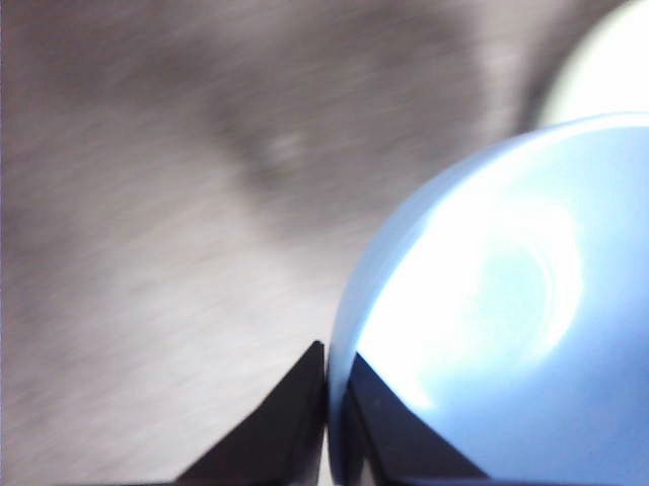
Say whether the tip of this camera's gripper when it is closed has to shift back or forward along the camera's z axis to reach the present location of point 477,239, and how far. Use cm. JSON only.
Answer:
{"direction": "forward", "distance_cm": 4.6}

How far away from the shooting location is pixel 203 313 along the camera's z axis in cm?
21.1

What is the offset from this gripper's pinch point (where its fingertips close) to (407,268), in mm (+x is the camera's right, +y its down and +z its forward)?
(26, -21, 40)

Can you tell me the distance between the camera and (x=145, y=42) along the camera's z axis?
183 millimetres

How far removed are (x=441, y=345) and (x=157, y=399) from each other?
0.131m

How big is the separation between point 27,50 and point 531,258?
20.2 cm

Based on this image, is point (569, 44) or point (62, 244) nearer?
point (62, 244)

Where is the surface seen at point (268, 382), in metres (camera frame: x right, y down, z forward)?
(-0.032, 0.069, 0.229)

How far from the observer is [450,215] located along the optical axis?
163 mm

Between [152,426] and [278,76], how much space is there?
0.169 m

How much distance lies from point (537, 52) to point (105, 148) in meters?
0.219

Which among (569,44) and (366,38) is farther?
(569,44)

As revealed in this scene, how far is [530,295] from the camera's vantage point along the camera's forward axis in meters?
0.176

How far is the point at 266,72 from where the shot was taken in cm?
20.1

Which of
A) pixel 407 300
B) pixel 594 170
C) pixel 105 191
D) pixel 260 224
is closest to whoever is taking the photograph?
pixel 594 170

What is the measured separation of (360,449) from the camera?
0.277 ft

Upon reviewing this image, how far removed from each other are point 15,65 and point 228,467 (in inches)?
6.84

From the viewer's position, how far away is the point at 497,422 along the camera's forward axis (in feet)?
0.554

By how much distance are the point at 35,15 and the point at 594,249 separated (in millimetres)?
220

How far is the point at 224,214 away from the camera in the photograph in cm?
20.6

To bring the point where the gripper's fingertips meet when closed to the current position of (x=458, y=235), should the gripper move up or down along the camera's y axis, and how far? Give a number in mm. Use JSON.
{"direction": "up", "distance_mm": 33}

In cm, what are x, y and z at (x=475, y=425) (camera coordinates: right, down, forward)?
(5.2, 6.6, 16.8)

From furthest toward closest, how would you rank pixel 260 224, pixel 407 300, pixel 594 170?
pixel 260 224 → pixel 407 300 → pixel 594 170

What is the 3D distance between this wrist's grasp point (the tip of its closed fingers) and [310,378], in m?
0.025

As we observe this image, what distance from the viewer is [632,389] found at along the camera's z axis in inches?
6.42

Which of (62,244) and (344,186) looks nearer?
(62,244)

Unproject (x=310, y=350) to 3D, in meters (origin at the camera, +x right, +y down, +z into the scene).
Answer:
(-0.005, 0.027, 0.114)
